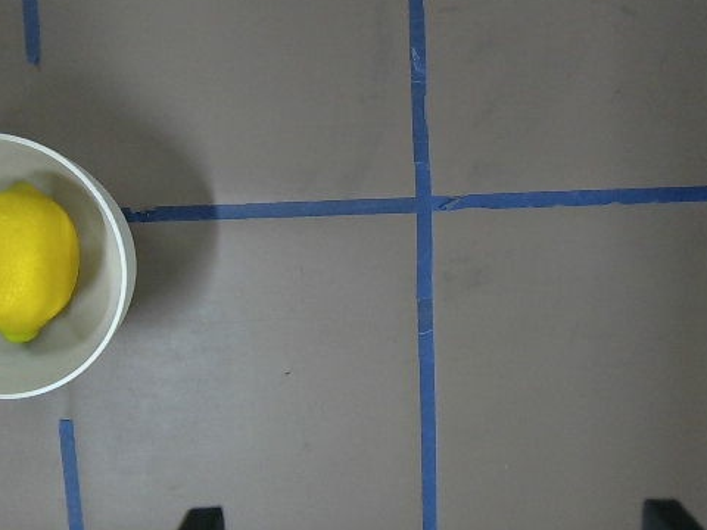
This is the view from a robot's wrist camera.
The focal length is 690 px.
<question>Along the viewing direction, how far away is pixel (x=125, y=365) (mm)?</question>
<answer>467 mm</answer>
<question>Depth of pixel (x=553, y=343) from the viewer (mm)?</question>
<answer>447 mm</answer>
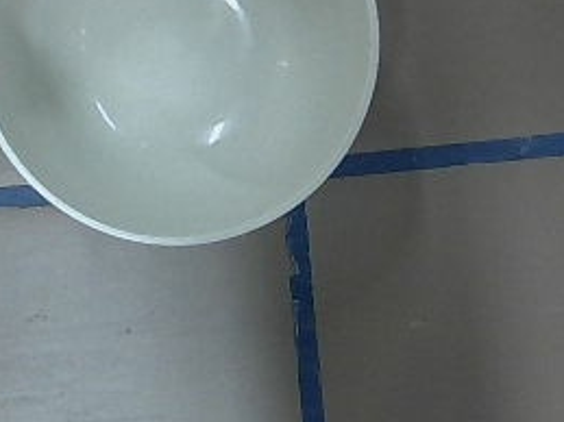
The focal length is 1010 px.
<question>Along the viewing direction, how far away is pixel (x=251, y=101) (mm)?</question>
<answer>442 mm</answer>
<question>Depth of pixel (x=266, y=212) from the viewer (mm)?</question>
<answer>389 mm</answer>
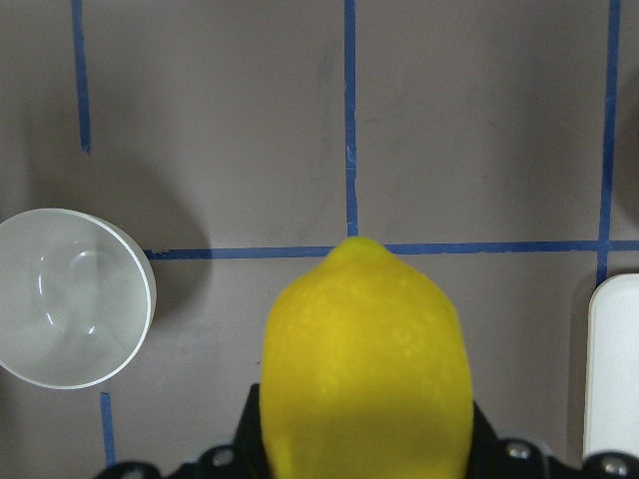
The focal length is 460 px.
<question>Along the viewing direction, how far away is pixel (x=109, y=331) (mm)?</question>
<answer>451 mm</answer>
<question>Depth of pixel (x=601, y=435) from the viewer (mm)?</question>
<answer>460 mm</answer>
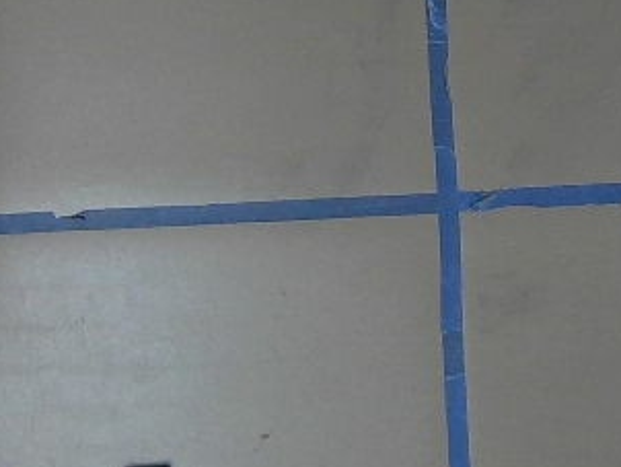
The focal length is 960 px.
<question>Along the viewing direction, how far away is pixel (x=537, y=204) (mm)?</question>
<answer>450 mm</answer>
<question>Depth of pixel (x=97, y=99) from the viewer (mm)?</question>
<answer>467 mm</answer>
